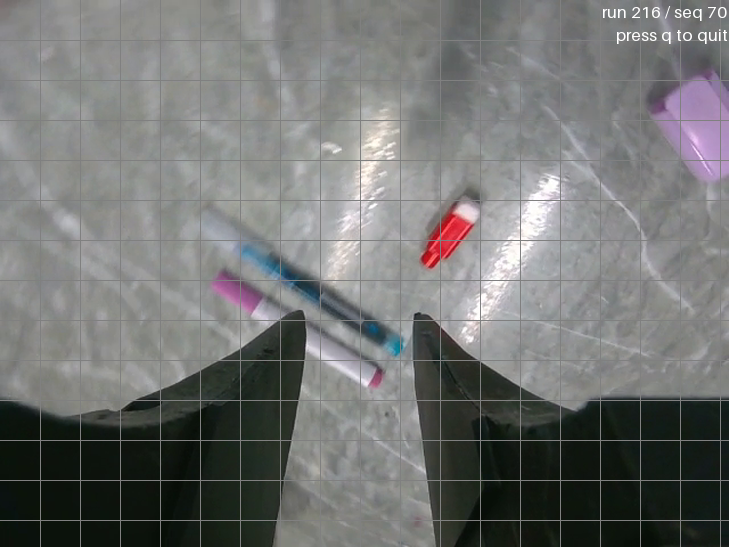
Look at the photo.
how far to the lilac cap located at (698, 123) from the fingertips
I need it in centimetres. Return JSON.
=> {"estimate_cm": 14.9}
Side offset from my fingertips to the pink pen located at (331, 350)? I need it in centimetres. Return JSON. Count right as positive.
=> {"right_cm": -2.2}
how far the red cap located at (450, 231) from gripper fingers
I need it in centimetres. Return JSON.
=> {"estimate_cm": 8.9}
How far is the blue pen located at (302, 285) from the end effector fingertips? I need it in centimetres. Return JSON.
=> {"estimate_cm": 12.0}
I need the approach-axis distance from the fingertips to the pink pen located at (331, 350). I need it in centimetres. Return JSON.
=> {"estimate_cm": 6.3}
